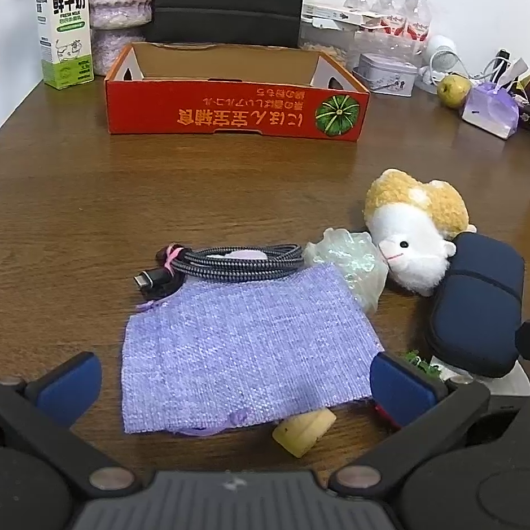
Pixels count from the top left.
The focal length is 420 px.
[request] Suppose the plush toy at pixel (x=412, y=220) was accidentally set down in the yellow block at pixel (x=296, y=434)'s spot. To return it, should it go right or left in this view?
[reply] right
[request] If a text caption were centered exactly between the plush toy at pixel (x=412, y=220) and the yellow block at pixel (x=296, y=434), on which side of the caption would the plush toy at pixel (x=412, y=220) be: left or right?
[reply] right
